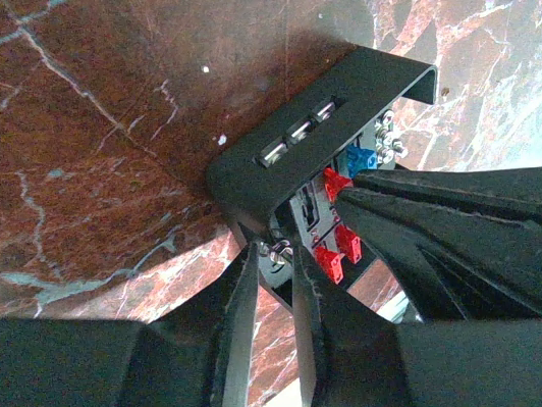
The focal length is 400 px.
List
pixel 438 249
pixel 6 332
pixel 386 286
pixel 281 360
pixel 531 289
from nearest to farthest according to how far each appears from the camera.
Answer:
pixel 6 332, pixel 531 289, pixel 438 249, pixel 281 360, pixel 386 286

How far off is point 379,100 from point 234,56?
0.05 m

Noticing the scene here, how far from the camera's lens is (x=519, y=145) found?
41.4cm

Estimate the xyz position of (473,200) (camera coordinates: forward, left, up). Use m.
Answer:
(0.095, -0.049, 0.001)

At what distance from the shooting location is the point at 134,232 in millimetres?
126

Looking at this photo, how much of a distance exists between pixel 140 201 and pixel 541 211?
0.343 ft

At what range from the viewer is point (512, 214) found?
8.8 centimetres

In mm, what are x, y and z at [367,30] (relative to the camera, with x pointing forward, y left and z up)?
(156, -38, 69)

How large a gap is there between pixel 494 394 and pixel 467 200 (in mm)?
75

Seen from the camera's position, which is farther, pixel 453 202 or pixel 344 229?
pixel 344 229

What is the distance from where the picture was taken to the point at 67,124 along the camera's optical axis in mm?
97

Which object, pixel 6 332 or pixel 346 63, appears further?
pixel 346 63

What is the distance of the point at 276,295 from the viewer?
17.2 centimetres

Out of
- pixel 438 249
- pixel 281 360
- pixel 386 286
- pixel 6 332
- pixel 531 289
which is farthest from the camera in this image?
pixel 386 286

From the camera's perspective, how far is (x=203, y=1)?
0.345ft

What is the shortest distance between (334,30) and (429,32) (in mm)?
71

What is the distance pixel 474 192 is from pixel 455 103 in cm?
17.9

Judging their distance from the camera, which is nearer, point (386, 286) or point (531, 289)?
point (531, 289)

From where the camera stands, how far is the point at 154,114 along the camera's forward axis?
11.1cm

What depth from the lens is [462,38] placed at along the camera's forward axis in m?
0.21

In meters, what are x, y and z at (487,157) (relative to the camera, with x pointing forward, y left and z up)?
(0.353, -0.194, 0.041)

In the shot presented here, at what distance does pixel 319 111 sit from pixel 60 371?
121mm

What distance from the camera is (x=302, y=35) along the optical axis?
0.441ft
